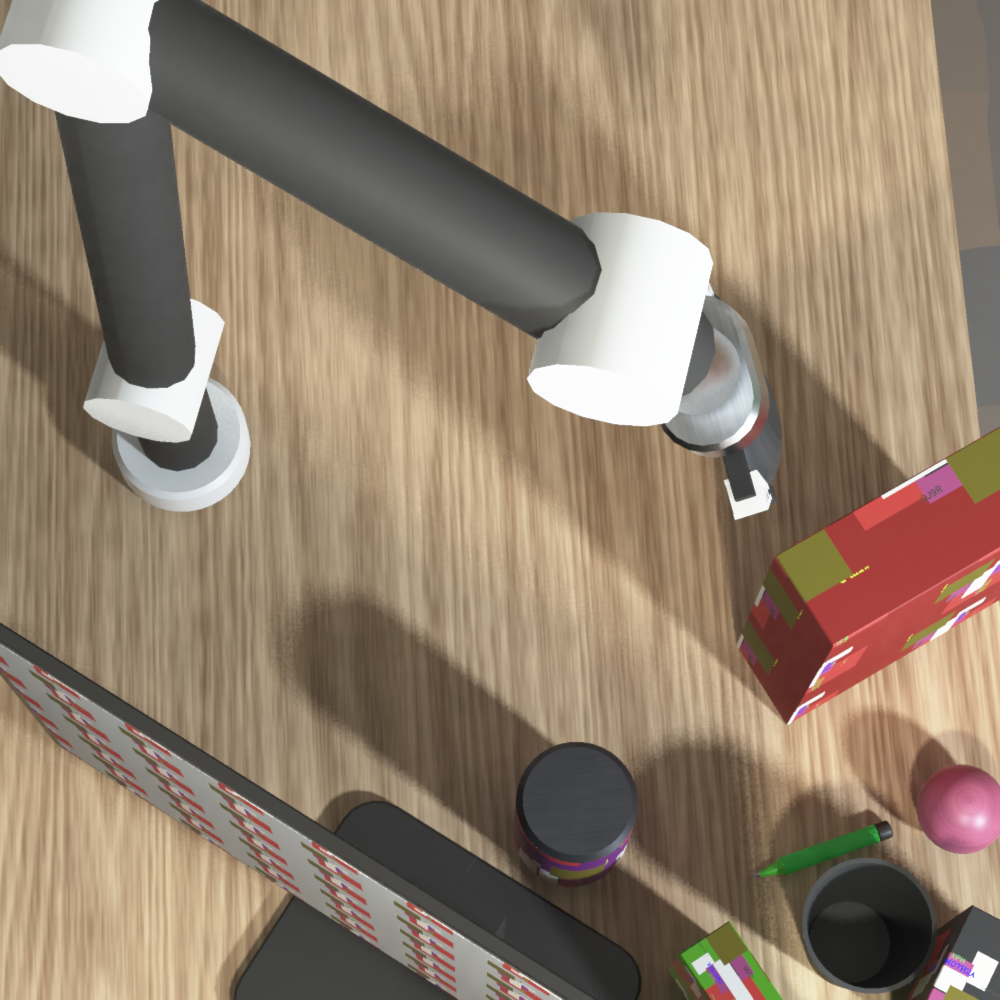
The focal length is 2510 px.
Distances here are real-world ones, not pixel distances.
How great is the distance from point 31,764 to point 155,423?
263 millimetres

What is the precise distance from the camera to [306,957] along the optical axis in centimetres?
158.3

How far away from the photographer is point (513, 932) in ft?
5.213

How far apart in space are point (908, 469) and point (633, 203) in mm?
266

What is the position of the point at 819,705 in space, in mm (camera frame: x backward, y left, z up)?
(-1640, -209, -134)

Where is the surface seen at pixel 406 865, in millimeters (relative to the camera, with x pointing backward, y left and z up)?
(-1601, 60, -233)

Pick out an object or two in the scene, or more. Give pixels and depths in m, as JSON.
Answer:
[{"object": "marker", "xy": [828, 850], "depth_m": 1.604}, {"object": "can", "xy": [574, 813], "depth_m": 1.511}]

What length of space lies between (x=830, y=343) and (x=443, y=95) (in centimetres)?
32.4

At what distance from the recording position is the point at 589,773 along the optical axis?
1.518 m

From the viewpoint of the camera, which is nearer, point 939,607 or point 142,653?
point 939,607

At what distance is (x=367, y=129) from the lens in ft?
3.532

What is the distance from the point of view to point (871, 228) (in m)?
1.742

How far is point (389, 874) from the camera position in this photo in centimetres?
118.8

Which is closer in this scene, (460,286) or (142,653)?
(460,286)

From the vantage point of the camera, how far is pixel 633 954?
1.596m

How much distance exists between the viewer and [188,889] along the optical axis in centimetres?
160.5

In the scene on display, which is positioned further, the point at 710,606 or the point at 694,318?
the point at 710,606

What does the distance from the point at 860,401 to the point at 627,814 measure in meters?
0.363
